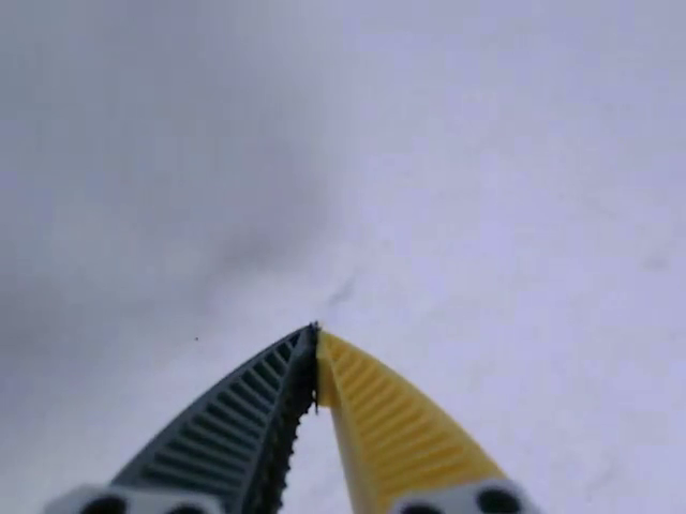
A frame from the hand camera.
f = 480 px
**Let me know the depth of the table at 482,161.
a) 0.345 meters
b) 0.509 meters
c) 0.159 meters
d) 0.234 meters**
c

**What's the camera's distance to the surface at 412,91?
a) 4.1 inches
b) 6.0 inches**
b

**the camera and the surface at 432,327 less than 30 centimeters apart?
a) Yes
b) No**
a

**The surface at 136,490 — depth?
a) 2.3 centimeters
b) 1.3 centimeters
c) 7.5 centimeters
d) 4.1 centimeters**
c

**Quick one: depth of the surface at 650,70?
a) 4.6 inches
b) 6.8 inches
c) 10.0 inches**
b

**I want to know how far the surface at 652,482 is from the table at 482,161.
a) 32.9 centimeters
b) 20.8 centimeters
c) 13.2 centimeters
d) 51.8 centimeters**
c

